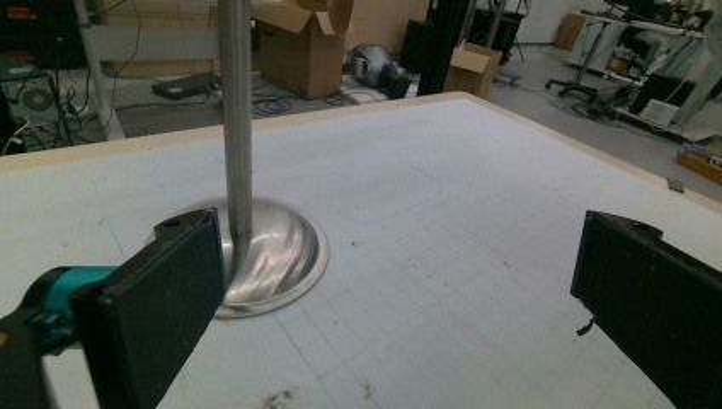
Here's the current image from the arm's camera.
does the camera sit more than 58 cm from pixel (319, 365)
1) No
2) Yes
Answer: 1
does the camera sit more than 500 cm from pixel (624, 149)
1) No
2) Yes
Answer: 1
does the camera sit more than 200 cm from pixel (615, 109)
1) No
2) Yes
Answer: 2
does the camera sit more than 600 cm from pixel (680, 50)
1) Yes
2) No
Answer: 2
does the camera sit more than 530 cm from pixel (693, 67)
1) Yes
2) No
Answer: 2
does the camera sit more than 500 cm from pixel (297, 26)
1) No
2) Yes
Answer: 1
